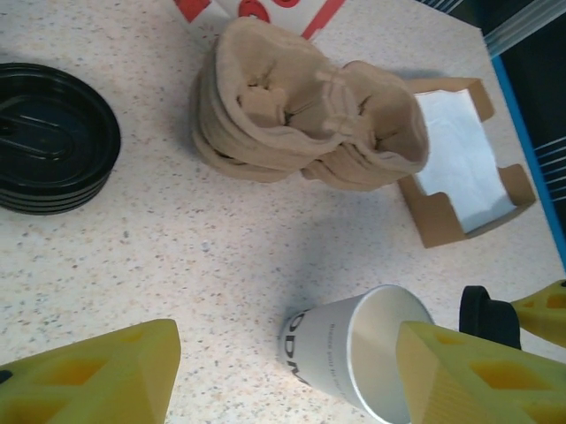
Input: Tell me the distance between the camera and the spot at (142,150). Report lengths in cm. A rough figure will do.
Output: 29
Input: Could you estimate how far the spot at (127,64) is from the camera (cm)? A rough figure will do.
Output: 31
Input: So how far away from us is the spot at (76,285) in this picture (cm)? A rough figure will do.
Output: 24
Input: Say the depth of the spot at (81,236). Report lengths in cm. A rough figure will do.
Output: 25
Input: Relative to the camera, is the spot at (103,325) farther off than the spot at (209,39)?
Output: no
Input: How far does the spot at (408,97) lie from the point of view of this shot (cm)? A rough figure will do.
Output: 34
